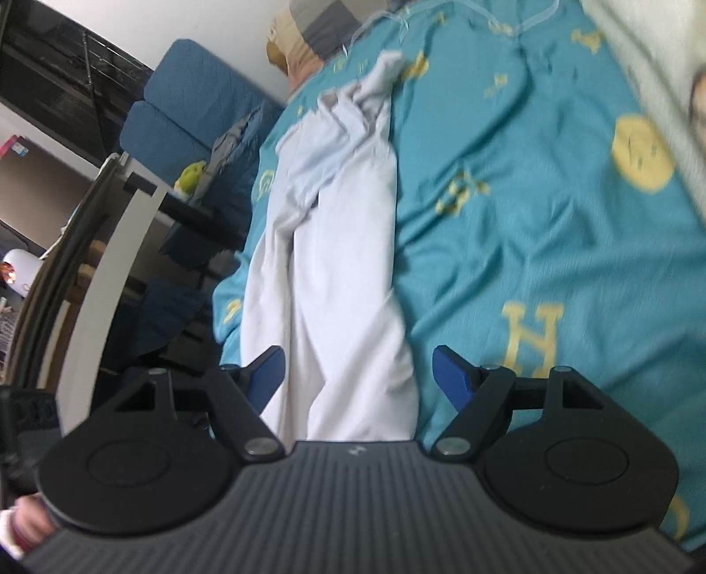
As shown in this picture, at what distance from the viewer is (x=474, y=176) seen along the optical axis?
251 mm

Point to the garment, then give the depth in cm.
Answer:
[339, 274], 27.9 cm

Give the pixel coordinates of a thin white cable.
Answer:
[531, 24]

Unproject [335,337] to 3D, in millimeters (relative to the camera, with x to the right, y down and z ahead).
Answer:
(-17, 49, 250)

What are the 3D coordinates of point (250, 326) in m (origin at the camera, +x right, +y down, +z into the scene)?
(-0.127, 0.062, 0.368)

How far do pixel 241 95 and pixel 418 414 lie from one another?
144.3 cm

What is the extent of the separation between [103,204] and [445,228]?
94.5cm

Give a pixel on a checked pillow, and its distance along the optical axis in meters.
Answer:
(305,31), 0.812 meters

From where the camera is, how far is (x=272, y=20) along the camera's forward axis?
0.967 m

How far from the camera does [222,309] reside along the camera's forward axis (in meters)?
0.548

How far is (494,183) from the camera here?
0.239m

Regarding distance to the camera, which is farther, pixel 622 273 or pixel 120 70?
pixel 120 70

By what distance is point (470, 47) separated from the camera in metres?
0.383

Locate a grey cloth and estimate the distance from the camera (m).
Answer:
(230, 137), 1.061 m

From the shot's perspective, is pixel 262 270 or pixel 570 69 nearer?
pixel 570 69

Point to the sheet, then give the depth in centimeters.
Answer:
(529, 212), 19.6 centimeters

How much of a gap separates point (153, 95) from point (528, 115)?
1528 millimetres

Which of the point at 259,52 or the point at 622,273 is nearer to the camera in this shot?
the point at 622,273

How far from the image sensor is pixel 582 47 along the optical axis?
0.784 ft

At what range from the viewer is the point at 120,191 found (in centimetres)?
76.1

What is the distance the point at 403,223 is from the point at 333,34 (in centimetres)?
82.6

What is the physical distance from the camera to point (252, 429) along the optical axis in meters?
0.060

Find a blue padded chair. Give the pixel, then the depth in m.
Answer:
[176, 115], 1.195 m
